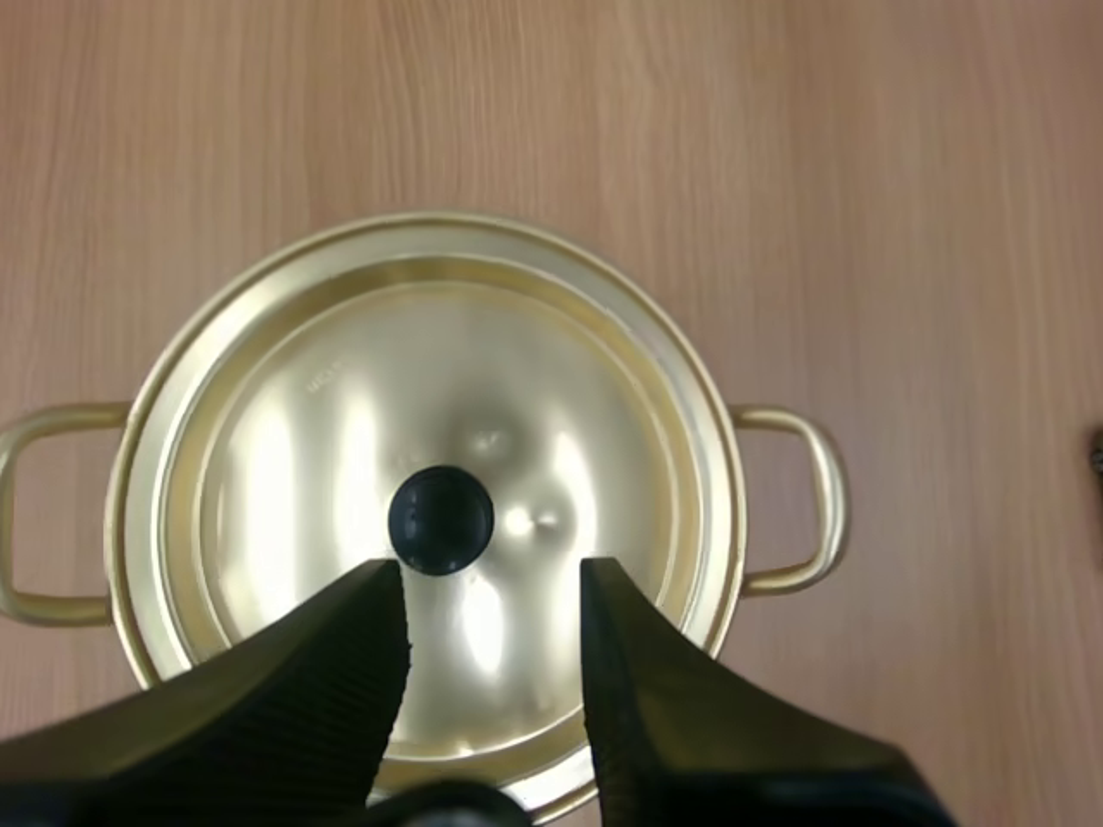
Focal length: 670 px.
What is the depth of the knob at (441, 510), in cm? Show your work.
Real span: about 2.8 cm
Opposite edges: (441, 466), (441, 576)
Apparent span = 576 - 466 = 110 px
Depth = focal length * real span / apparent span = 670 * 2.8 / 110 = 17.1 cm
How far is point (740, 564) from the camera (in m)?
0.19
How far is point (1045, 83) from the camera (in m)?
0.32
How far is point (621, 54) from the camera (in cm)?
28.7
